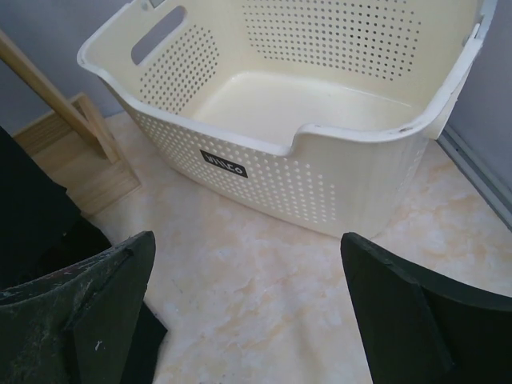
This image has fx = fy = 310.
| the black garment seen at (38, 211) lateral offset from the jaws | left 14cm |
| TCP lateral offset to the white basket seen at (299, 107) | right 7cm |
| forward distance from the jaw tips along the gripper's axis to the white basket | 33cm |
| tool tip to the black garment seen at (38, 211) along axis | 5cm |
